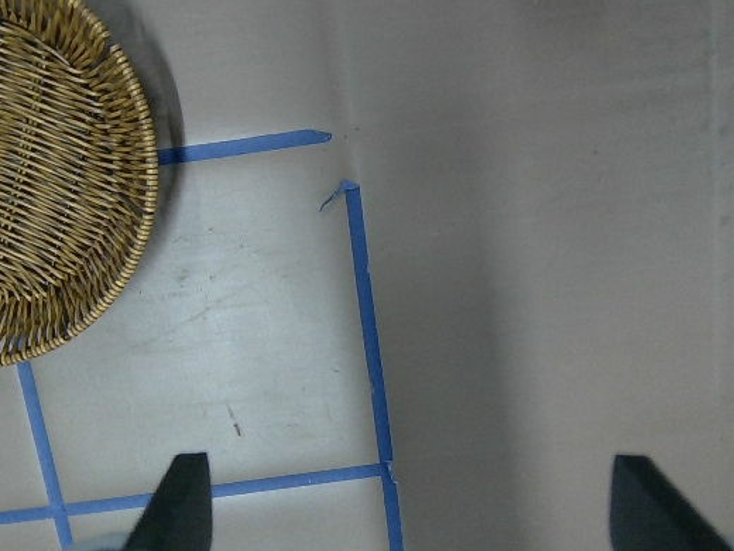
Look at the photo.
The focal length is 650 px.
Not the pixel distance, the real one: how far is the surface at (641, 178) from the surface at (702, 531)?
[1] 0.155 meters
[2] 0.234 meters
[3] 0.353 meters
3
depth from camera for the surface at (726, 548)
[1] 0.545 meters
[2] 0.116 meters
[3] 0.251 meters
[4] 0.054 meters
2
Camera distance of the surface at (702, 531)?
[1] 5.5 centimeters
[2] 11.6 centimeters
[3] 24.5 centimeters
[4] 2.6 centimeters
2
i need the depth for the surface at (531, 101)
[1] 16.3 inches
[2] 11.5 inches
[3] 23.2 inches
1
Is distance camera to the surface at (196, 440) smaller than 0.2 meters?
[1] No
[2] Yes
1
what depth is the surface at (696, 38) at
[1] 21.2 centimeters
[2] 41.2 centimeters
2
